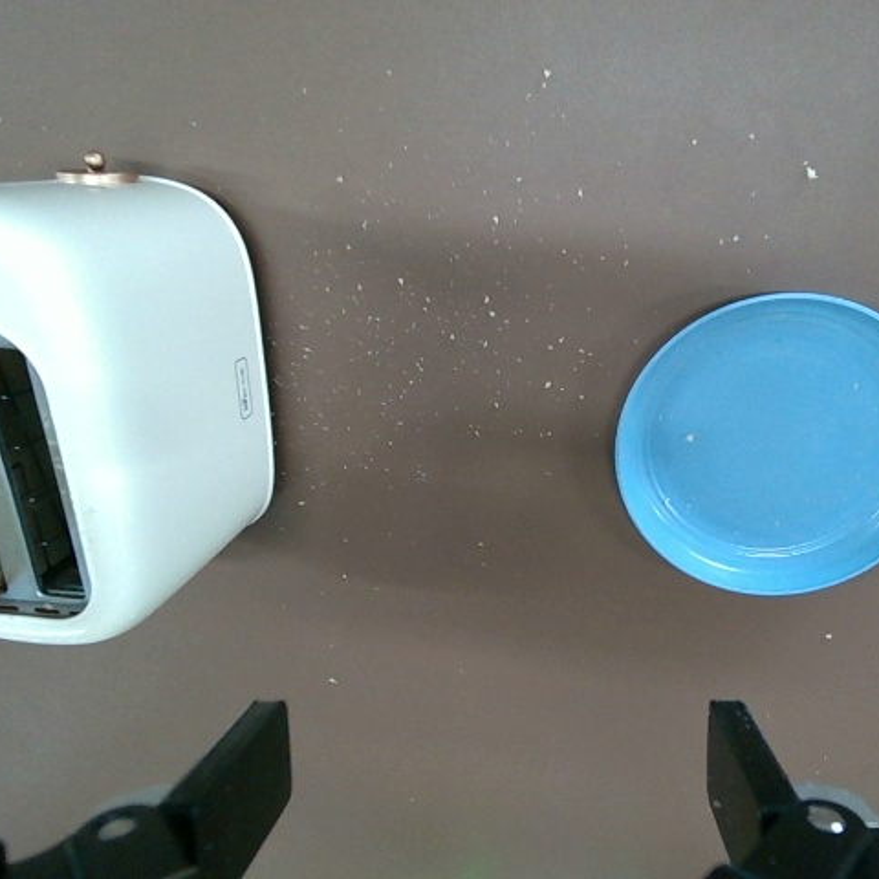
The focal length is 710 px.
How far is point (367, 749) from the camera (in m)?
0.589
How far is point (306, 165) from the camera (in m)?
0.415
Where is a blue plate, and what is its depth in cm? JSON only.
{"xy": [786, 425], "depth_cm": 43.9}
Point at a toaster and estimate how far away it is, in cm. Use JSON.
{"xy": [114, 416], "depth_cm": 31.9}
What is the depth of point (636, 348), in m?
0.437
